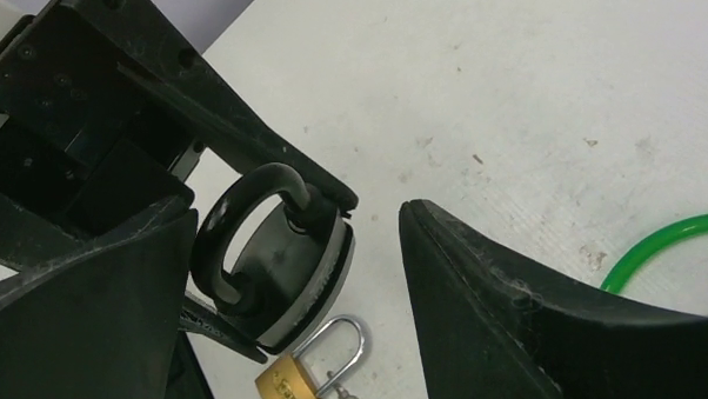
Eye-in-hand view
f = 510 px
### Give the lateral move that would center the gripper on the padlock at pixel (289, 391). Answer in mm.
Left: 11 millimeters.

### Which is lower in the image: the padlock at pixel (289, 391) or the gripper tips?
The padlock at pixel (289, 391).

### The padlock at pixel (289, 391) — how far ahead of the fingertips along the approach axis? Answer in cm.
~4.0 centimeters.

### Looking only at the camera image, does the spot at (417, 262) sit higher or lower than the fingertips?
Lower.

